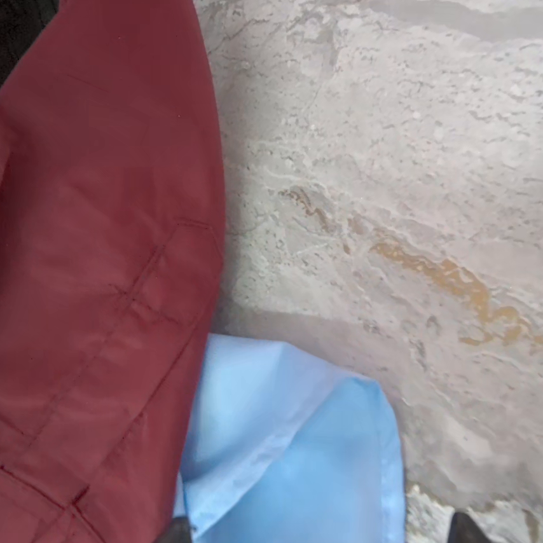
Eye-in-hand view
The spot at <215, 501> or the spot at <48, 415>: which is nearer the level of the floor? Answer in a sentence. Of the spot at <215, 501> and the spot at <48, 415>, the spot at <215, 501> is lower.
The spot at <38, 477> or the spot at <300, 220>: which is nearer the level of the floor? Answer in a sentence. Of the spot at <38, 477> and the spot at <300, 220>, the spot at <300, 220> is lower.
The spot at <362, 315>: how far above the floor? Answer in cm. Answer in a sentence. The spot at <362, 315> is 0.0 centimetres above the floor.
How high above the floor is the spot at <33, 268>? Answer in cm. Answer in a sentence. Measured up from the floor, the spot at <33, 268> is at 7.3 centimetres.
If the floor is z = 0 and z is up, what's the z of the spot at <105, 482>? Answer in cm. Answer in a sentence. Measured up from the floor, the spot at <105, 482> is at 4.4 centimetres.
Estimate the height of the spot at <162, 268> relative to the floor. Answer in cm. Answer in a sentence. Measured up from the floor, the spot at <162, 268> is at 4.3 centimetres.
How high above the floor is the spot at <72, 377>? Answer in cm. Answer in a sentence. Relative to the floor, the height of the spot at <72, 377> is 5.6 centimetres.
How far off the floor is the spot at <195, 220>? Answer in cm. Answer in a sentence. Measured up from the floor, the spot at <195, 220> is at 3.4 centimetres.
